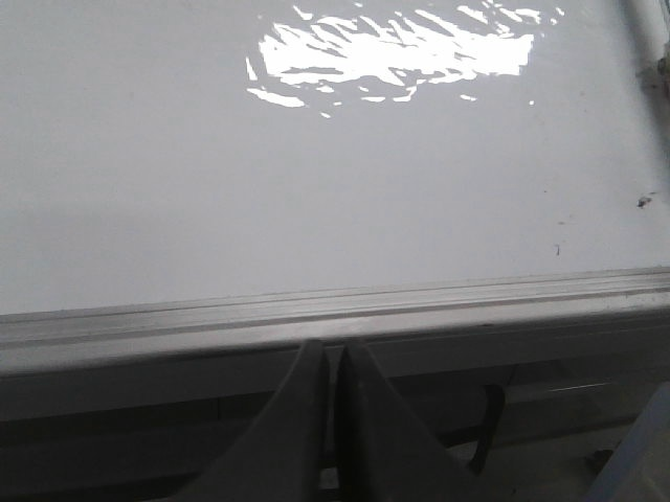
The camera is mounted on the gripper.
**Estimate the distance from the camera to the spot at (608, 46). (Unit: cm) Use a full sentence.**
In this image, the depth of the spot at (608, 46) is roughly 24.2 centimeters.

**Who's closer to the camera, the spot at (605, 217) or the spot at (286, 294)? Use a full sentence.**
Out of the spot at (605, 217) and the spot at (286, 294), closest to the camera is the spot at (286, 294).

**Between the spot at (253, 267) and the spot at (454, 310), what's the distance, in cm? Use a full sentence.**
The estimated distance from the spot at (454, 310) to the spot at (253, 267) is 8.1 centimeters.

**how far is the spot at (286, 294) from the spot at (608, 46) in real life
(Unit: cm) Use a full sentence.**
Going straight from the spot at (608, 46) to the spot at (286, 294) covers 18.8 centimeters.

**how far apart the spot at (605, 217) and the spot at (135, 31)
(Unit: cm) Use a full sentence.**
The actual distance between the spot at (605, 217) and the spot at (135, 31) is close to 21.0 centimeters.

